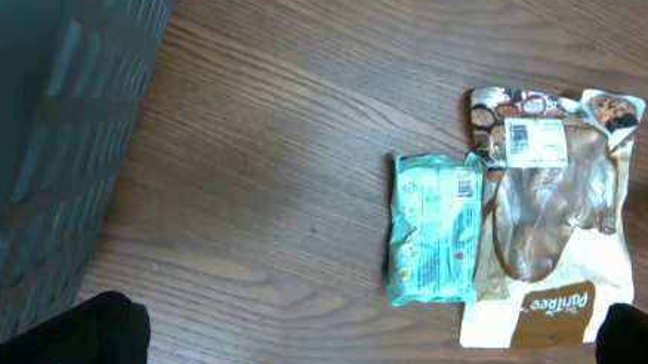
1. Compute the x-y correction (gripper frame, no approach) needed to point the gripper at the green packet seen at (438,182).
5.4 centimeters right; 11.7 centimeters down
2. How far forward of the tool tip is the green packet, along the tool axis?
Approx. 26.1 centimeters
